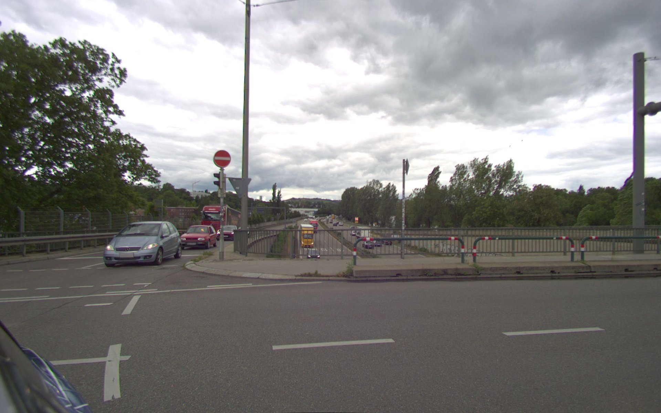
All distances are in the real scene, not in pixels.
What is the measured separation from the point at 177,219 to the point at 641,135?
38332 mm

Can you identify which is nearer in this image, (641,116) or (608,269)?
(608,269)

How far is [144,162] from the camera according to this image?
1221 inches

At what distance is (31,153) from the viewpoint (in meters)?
21.6

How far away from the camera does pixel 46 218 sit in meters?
21.1

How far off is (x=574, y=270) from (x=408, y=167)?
5.38 metres

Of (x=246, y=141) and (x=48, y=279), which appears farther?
(x=246, y=141)

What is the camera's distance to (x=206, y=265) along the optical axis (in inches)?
431

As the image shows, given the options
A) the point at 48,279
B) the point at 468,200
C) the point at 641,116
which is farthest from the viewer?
the point at 468,200

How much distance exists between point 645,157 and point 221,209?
3852 cm

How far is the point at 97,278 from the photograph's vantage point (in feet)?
30.3

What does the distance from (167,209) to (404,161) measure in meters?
27.3

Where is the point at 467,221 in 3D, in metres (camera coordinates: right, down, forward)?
(31.26, 3.49, 75.37)

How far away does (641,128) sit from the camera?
13531 mm

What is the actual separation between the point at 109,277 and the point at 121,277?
36 centimetres

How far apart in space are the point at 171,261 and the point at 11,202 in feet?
34.1

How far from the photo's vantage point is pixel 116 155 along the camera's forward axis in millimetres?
24988

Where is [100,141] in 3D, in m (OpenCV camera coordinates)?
(-14.99, -4.15, 22.89)

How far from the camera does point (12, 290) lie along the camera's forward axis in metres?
7.67

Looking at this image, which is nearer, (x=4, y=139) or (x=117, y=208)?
(x=4, y=139)

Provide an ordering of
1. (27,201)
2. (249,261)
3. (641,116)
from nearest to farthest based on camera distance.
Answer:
(249,261)
(641,116)
(27,201)

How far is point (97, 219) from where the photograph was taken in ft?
80.4

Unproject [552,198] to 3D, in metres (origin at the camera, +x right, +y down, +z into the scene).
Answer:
(34.02, -1.05, 51.47)
